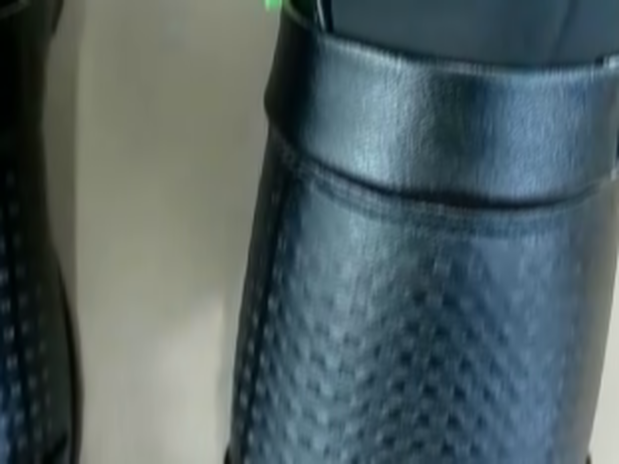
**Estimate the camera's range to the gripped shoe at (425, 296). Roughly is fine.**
Estimated at 12 cm.

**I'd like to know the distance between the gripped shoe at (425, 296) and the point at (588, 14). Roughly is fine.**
Estimated: 5 cm.

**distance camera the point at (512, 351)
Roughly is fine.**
That's 12 cm.

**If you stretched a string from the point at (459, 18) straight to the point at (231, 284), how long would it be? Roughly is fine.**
I get 10 cm.

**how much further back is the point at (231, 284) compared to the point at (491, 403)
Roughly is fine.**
It's 6 cm farther away.

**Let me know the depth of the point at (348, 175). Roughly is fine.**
It's roughly 11 cm from the lens.

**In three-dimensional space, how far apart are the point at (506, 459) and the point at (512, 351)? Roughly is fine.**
I'd say 2 cm.

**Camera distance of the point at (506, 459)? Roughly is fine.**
Roughly 12 cm from the viewpoint.

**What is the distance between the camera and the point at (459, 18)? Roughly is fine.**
I'd say 10 cm.

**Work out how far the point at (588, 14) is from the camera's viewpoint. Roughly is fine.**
That's 10 cm.

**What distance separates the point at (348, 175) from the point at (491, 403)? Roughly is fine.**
approx 5 cm

